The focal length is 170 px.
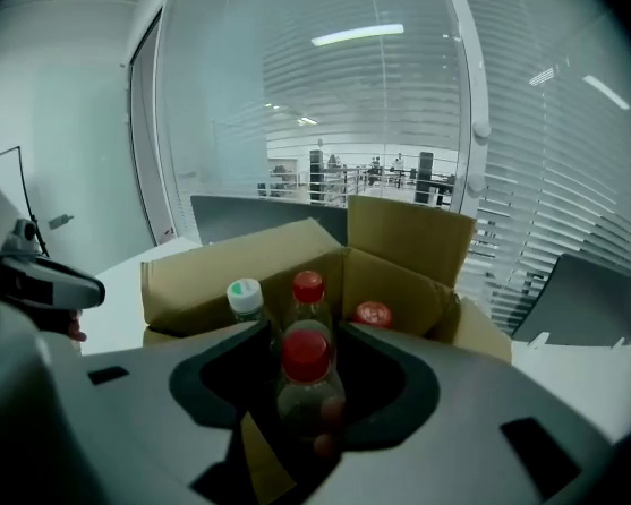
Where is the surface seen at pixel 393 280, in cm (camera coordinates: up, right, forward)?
(-4.1, 11.3, 23.8)

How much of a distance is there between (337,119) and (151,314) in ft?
1.53

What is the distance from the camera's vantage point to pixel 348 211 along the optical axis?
257 mm

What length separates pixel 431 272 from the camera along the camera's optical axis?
195 millimetres

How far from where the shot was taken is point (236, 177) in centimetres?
52.8

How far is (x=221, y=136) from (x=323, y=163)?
0.42m

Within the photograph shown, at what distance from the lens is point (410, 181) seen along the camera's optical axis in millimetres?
313

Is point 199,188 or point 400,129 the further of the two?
point 199,188

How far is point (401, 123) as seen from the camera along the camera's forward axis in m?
0.27

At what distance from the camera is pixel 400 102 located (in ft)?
0.81

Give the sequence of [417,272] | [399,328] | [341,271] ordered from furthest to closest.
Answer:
1. [341,271]
2. [399,328]
3. [417,272]

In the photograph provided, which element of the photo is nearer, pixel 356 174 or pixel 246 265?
pixel 246 265

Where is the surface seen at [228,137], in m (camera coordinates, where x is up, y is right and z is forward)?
(0.395, -0.296, 0.465)

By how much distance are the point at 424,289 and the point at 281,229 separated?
0.774 ft

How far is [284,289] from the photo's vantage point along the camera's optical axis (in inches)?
9.23

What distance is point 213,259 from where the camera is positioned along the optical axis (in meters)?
0.20

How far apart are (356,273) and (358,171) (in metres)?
0.23

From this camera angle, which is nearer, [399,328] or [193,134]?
[399,328]

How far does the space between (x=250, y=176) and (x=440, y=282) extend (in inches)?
22.12

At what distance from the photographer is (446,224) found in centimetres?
15.9

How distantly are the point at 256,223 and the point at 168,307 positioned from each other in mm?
359

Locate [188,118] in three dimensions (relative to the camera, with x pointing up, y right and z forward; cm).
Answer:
(57.2, -53.6, 48.4)

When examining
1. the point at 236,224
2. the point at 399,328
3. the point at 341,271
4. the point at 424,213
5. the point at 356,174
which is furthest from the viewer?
the point at 236,224
